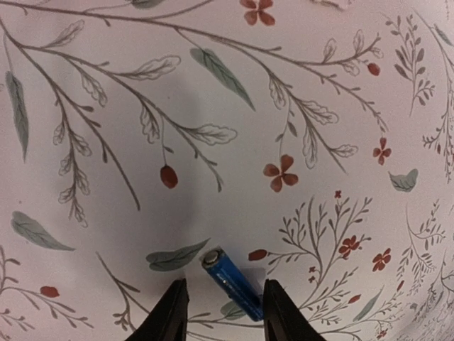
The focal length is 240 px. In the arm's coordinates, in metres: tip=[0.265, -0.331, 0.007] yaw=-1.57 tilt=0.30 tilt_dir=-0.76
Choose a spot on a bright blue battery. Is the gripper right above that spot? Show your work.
Bright blue battery: pixel (216, 262)
Where the gripper would land: (225, 292)
Error right in the image ≈ -0.004 m
Error up in the image ≈ 0.016 m
Image right, in the arm's axes = (cos(yaw), sin(yaw)) = (cos(-1.57), sin(-1.57)) = (0.001, -1.000)
Image up, in the arm's axes = (-sin(yaw), cos(yaw)) = (1.000, 0.001)
Move = error right × image right + error up × image up = -0.004 × (0.001, -1.000) + 0.016 × (1.000, 0.001) = (0.016, 0.004) m
New position = tip + move = (0.265, -0.331) + (0.016, 0.004) = (0.281, -0.327) m
Length of the move = √(0.016² + 0.004²) = 0.016 m
Lined up (within 0.02 m)? 0.016 < 0.02, so yes
